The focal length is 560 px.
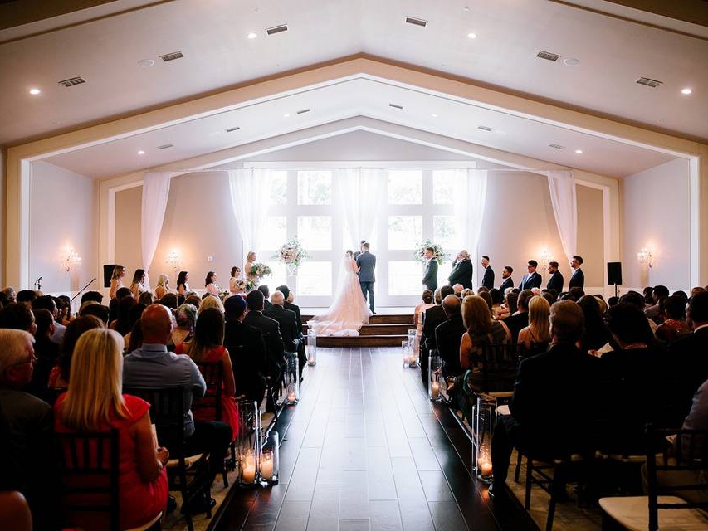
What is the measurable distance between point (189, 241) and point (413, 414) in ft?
33.3

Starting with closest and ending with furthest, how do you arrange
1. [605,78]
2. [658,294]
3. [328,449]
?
[328,449], [658,294], [605,78]

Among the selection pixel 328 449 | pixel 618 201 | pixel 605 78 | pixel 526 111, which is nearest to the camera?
pixel 328 449

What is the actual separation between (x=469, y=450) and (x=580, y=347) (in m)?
1.22

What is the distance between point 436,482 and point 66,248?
10.6 meters

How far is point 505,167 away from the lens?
47.3 feet

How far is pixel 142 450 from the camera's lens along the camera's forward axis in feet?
7.11

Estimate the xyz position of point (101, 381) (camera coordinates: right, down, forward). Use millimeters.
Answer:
(-918, 421, 2054)

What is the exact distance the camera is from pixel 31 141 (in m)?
9.90

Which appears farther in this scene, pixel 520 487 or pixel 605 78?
pixel 605 78

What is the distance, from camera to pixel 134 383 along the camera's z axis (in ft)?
9.72

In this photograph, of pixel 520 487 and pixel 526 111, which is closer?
pixel 520 487

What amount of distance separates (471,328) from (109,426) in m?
3.03

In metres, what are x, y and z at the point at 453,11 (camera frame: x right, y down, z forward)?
(1.36, -3.48, 7.65)

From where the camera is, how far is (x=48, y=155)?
9992 millimetres

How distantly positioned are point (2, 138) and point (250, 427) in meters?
8.08

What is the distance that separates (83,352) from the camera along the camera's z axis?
2034 mm

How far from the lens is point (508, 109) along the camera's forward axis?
10.2 m

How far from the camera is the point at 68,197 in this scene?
1200cm

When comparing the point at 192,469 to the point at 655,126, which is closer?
the point at 192,469

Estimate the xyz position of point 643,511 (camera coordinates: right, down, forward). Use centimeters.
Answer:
(119, 101, 229)

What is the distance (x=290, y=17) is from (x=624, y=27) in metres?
4.48

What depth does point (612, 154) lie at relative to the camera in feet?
38.6
